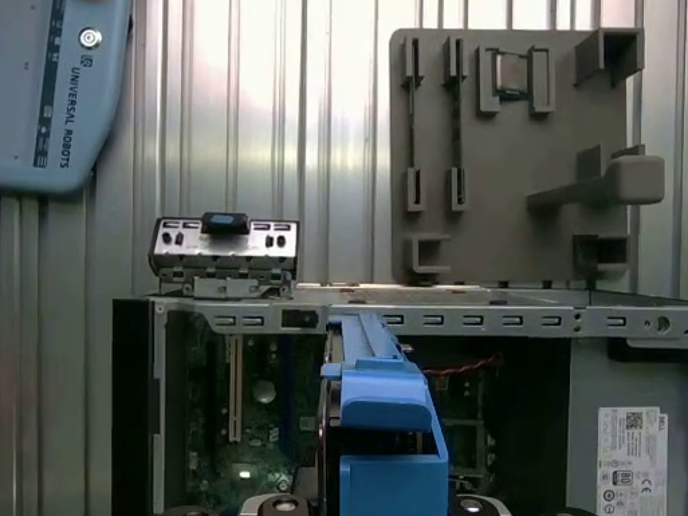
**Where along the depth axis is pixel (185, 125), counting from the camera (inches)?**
About 17.9in

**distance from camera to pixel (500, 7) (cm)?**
About 47.0cm

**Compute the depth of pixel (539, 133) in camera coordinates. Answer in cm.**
About 46.1cm

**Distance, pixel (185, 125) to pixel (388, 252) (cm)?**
About 20.6cm

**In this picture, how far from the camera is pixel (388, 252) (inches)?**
About 18.3in

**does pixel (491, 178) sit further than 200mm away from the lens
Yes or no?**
Yes

